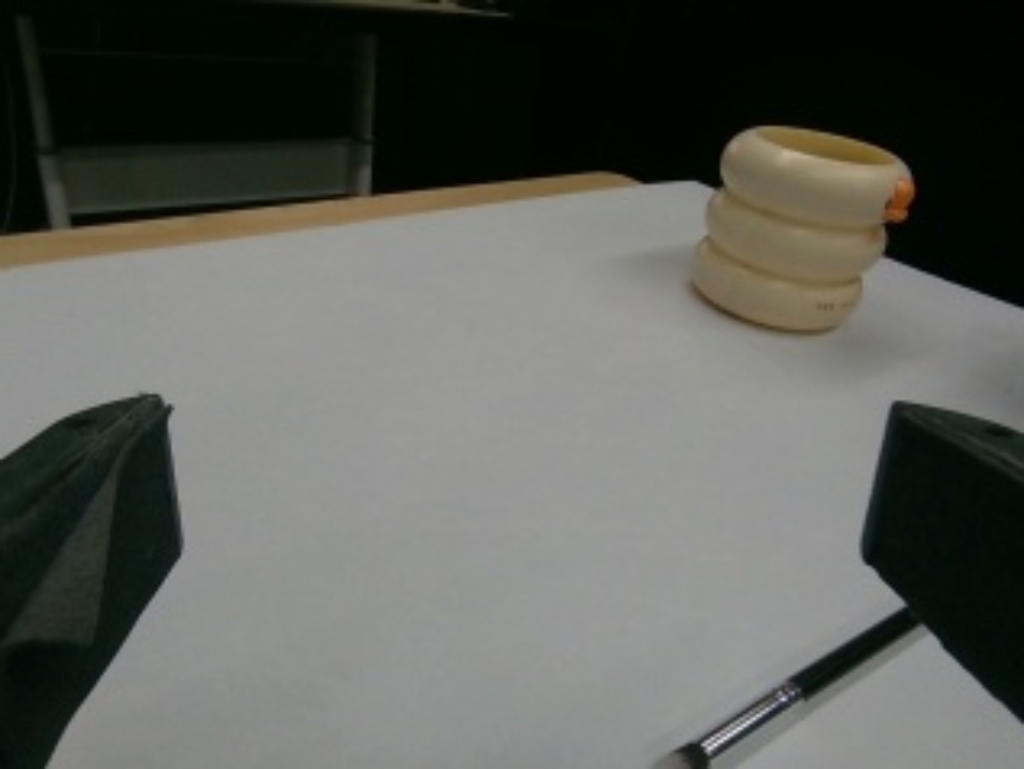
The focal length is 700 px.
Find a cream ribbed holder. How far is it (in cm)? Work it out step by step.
Location: (812, 195)
Endpoints: (708, 203), (879, 252)
Size in the image = √((879 - 708)² + (252 - 203)²) = 178 px
Real size ≈ 9.6 cm
Depth = focal length × real size / size in the image = 700 × 9.6 / 178 = 37.8 cm
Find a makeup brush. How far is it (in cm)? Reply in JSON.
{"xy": [718, 744], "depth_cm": 19.1}
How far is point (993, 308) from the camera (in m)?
0.49
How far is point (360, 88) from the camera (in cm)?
172.4
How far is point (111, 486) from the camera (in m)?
0.07
